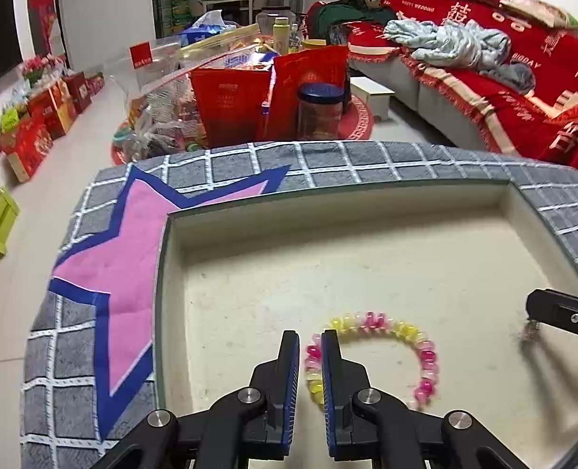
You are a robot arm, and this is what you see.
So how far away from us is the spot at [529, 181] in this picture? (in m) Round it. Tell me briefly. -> Estimated at 0.28 metres.
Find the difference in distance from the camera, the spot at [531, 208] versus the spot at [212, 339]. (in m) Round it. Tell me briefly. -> Around 0.04 metres deeper.
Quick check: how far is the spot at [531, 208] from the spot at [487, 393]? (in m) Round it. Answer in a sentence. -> They're about 0.17 metres apart.
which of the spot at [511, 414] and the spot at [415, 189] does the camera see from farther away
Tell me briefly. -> The spot at [415, 189].
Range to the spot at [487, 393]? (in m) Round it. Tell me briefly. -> Roughly 0.12 metres from the viewpoint.
